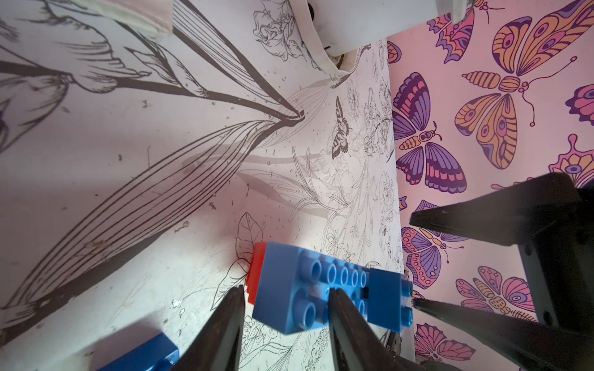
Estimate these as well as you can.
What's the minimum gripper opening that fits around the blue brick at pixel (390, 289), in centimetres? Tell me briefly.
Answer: About 2.6 centimetres, judging by the image.
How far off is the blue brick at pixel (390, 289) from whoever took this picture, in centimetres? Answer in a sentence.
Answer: I'd say 13.3 centimetres.
